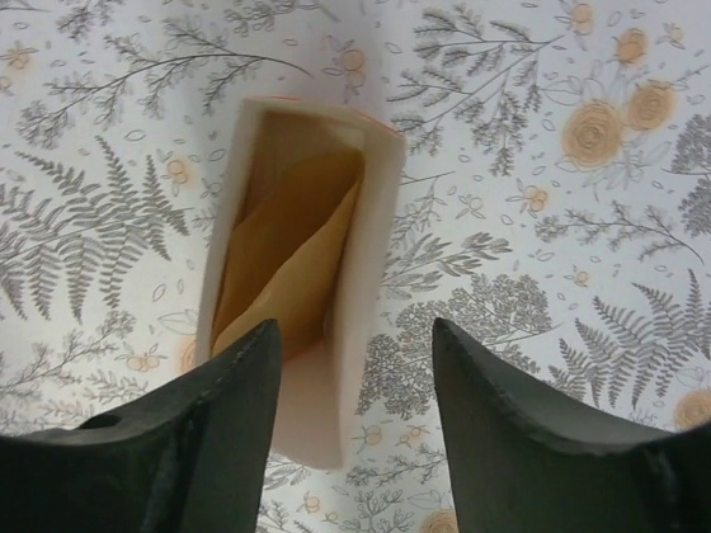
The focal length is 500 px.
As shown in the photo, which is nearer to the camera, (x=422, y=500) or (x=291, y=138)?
(x=291, y=138)

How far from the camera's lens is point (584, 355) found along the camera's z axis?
1.159 feet

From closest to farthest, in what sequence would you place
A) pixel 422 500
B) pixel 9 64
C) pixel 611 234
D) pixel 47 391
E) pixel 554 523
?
pixel 554 523, pixel 9 64, pixel 47 391, pixel 611 234, pixel 422 500

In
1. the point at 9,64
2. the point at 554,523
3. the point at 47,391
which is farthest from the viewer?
the point at 47,391

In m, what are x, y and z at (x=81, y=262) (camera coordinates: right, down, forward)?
(-0.160, -0.003, 0.291)

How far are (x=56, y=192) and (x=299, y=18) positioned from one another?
0.167 m

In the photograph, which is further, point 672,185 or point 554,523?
point 672,185

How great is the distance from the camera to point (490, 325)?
13.26 inches

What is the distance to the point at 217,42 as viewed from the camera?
27.0 centimetres

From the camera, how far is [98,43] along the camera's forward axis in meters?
0.262

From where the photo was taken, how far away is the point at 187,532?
7.0cm

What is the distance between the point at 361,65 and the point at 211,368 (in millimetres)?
228

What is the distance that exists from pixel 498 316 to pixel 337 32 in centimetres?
20.5

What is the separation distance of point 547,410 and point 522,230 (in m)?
0.259

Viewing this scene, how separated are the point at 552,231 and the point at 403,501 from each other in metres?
0.223

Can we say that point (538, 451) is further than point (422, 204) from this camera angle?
No

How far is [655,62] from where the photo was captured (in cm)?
30.4

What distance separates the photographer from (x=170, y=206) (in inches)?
11.38

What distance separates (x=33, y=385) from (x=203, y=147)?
0.598 ft

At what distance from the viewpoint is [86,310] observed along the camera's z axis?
29.8 centimetres

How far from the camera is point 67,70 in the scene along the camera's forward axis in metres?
0.264

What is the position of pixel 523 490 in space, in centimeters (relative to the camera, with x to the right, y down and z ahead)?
(2.3, 3.0, 6.6)

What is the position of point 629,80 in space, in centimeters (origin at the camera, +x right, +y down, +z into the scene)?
(17.0, -11.5, 30.5)
